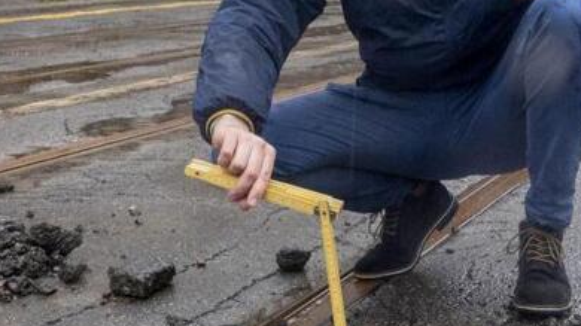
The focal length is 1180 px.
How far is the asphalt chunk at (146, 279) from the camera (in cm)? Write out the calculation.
Edge pixels: (107, 279), (176, 273)
True span ≈ 19.9 cm
Apparent span = √((176 − 107)² + (279 − 273)²) = 69 px
Depth = focal length × true span / apparent span = 1180 × 19.9 / 69 = 340.3 cm
